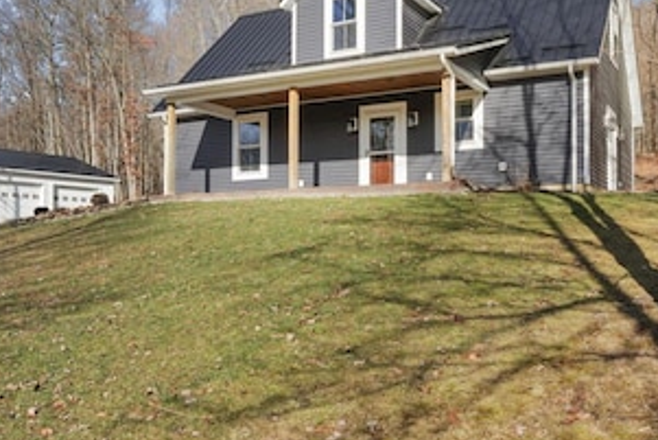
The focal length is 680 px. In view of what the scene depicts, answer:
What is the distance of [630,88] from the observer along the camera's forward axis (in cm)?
2161

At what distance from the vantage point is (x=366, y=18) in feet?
57.8

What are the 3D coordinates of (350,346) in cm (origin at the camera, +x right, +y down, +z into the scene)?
(21, 115, 603)

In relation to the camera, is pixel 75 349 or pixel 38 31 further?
pixel 38 31

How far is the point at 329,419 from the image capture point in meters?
4.76

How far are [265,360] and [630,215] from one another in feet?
25.9

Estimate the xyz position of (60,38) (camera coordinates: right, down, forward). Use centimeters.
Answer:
(-1480, -994, 4032)

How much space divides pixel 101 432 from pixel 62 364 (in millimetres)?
1754

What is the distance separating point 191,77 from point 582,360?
1731 centimetres

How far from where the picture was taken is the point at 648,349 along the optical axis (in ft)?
17.7

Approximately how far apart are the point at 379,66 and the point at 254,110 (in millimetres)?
5671

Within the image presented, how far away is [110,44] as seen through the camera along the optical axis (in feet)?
124

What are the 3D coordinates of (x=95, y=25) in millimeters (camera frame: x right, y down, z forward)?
(-12207, -10140, 38193)

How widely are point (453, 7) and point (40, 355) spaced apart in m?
15.4

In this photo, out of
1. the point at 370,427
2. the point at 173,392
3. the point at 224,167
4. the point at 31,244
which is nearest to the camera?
the point at 370,427

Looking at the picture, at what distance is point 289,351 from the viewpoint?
608cm

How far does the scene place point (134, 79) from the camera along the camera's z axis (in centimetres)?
4027

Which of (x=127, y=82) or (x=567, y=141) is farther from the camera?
(x=127, y=82)

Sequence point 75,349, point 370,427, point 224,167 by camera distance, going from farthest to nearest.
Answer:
point 224,167 → point 75,349 → point 370,427

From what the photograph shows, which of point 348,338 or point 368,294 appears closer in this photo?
point 348,338

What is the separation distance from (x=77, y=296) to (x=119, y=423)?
14.0 feet

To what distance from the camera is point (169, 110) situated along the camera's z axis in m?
17.7

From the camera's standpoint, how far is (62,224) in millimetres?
16439
